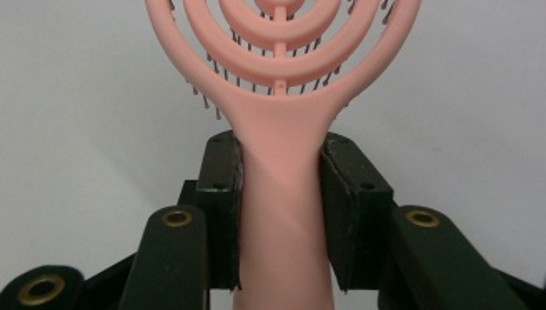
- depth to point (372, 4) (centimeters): 8.8
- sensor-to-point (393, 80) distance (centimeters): 22.7
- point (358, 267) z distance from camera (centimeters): 7.7
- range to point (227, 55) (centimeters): 8.7
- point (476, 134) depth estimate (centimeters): 21.1
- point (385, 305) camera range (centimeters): 7.7
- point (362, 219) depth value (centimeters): 7.4
